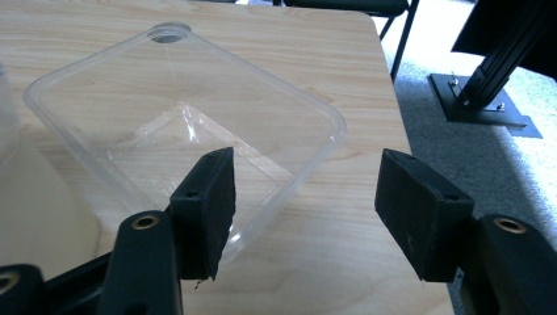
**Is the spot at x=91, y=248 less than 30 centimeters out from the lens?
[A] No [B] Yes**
[B]

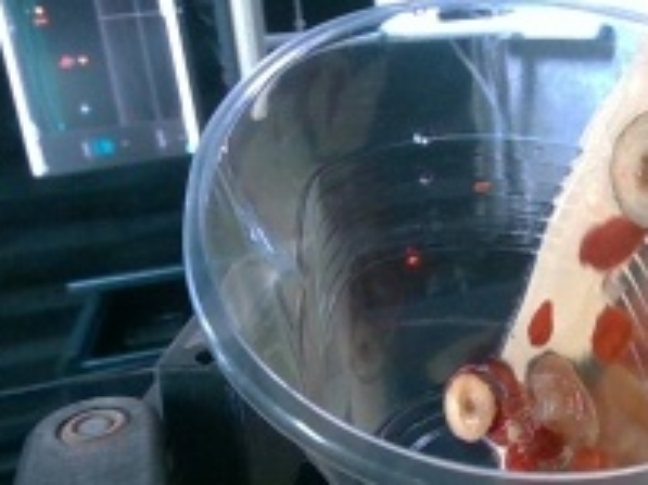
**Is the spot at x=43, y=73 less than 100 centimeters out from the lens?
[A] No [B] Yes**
[A]

